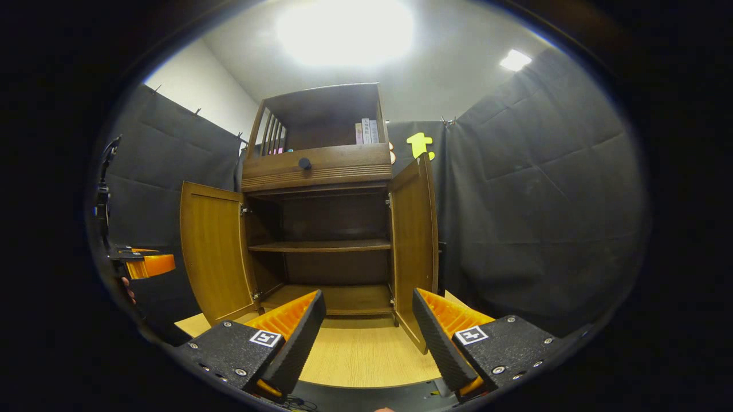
In this image, the depth of the books near 366,131 is roughly 83 cm.
The distance from the books near 366,131 to the shoe cabinet near 320,166 is 40 cm.
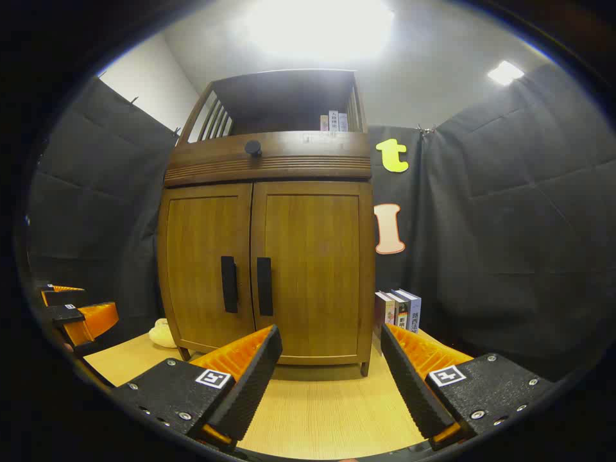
In this image, the depth of the point at 487,289 is roughly 54 cm.
The distance from the point at 284,145 to the point at 450,323 is 103 cm.
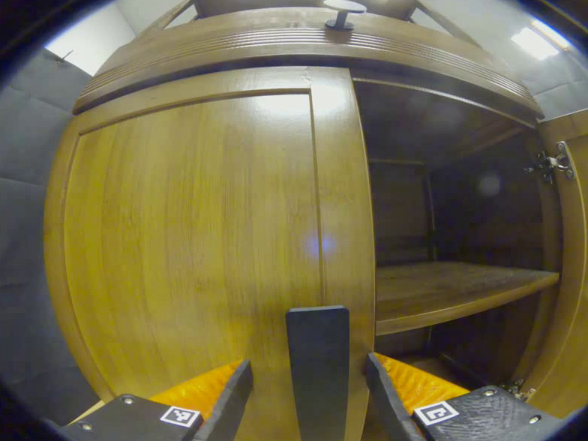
In this image, the depth of the point at 221,124 is roughly 14 cm.
The distance from the point at 313,364 to the point at 97,238 is 16 cm.
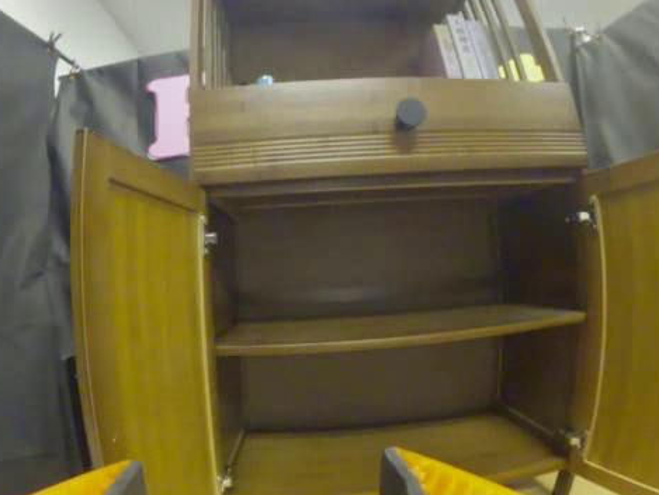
In this image, the depth of the point at 139,422 is roughly 39 cm.
The distance from the point at 156,127 to the point at 426,298 is 146 cm.
